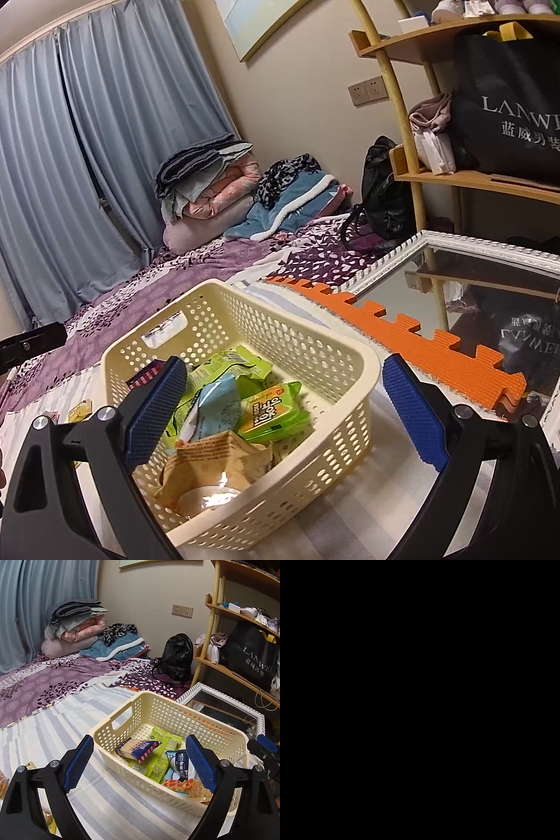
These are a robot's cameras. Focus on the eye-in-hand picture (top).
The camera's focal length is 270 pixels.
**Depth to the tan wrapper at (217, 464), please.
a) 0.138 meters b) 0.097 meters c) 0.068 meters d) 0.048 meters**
a

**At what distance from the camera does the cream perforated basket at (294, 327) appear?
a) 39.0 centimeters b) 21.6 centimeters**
b

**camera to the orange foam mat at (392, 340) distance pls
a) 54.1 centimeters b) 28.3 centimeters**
b

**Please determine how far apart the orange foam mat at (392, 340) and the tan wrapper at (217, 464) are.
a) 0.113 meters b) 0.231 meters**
b

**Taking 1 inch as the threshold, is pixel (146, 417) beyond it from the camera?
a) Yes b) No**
a

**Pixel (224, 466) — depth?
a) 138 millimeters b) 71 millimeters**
a

